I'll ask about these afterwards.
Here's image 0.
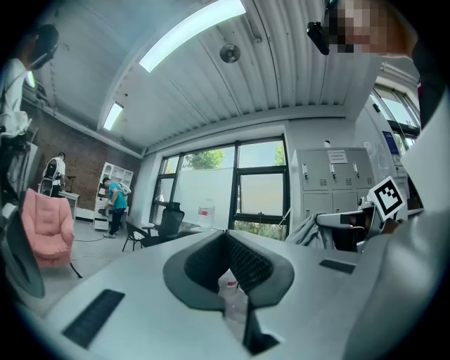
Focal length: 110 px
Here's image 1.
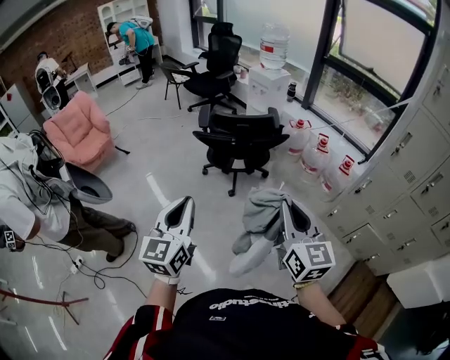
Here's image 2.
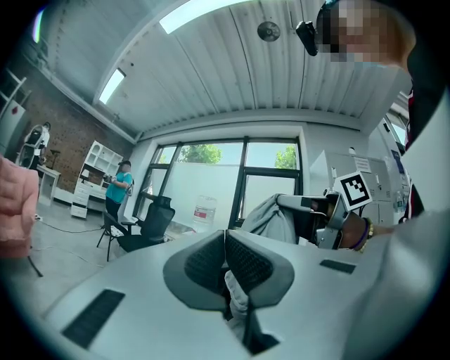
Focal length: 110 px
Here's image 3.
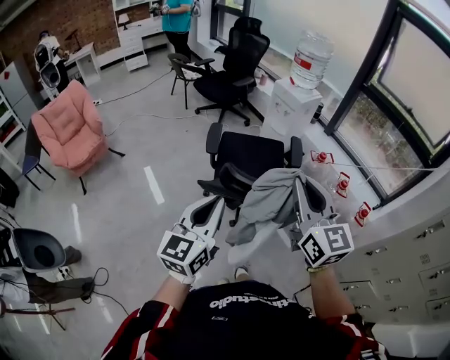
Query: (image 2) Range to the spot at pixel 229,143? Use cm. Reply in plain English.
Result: The camera depth at the spot at pixel 229,143 is 232 centimetres.
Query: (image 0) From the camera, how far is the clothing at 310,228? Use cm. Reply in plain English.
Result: The camera depth at the clothing at 310,228 is 19 centimetres.
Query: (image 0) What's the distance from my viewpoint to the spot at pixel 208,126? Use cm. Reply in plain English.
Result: Relative to the camera, the spot at pixel 208,126 sits at a depth of 239 centimetres.
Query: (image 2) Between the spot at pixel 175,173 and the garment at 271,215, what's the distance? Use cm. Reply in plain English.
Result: The segment joining the spot at pixel 175,173 and the garment at 271,215 has a length of 265 centimetres.
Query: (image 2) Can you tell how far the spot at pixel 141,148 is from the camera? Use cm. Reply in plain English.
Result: From where the picture was taken, the spot at pixel 141,148 is about 308 centimetres away.
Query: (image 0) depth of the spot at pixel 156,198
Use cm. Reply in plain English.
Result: The distance from the camera to the spot at pixel 156,198 is 330 centimetres.
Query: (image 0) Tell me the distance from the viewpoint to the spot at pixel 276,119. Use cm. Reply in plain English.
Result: The camera sees the spot at pixel 276,119 at a depth of 176 centimetres.
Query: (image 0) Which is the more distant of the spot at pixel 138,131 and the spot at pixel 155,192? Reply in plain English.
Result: Comparing how far the spot at pixel 138,131 and the spot at pixel 155,192 are from the camera, the farther is the spot at pixel 155,192.
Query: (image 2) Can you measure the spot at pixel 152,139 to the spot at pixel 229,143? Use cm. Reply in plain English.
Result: The actual distance between the spot at pixel 152,139 and the spot at pixel 229,143 is close to 261 centimetres.
